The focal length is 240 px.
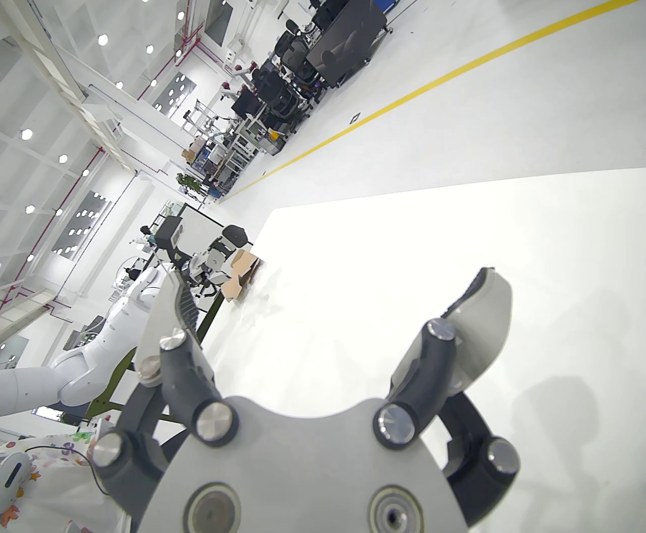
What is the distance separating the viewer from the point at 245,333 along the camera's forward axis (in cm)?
58.0

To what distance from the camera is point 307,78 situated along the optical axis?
3299mm

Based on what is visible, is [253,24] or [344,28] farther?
[253,24]

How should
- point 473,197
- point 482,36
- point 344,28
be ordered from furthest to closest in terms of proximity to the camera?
point 344,28, point 482,36, point 473,197

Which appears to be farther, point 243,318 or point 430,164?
point 430,164

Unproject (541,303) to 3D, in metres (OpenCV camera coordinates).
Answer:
(0.184, 0.039, 0.181)

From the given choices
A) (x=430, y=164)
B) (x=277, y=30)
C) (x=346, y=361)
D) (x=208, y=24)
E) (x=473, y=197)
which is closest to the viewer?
(x=473, y=197)

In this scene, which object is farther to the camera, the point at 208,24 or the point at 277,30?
the point at 208,24

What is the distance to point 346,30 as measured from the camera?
2512 millimetres

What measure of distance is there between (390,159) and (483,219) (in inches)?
60.43

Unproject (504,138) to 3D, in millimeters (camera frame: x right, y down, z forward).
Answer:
(848, -520, 1001)

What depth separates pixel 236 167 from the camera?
5104 mm

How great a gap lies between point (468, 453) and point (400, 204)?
0.34 m

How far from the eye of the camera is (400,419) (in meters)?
0.06

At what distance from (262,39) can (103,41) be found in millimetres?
2971

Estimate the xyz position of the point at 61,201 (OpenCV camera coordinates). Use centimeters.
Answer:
(-603.5, -127.6, 531.5)

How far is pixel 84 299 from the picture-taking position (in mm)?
5221

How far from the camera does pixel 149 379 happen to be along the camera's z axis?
2.91 inches

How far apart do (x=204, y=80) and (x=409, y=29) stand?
5.08 m

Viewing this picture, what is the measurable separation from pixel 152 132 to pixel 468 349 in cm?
613.0

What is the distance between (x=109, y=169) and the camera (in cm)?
562.3

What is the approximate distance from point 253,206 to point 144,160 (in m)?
3.92

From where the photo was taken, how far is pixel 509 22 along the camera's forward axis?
1339 millimetres
